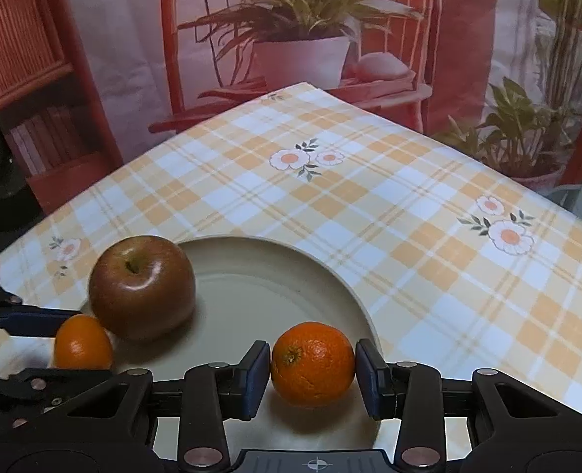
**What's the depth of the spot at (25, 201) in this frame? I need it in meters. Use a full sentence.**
The camera is separated from the spot at (25, 201) by 0.786m.

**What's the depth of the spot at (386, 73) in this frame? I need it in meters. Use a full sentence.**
The camera is separated from the spot at (386, 73) by 0.540m.

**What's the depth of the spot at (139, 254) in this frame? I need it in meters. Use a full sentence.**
The camera is separated from the spot at (139, 254) by 0.198m.

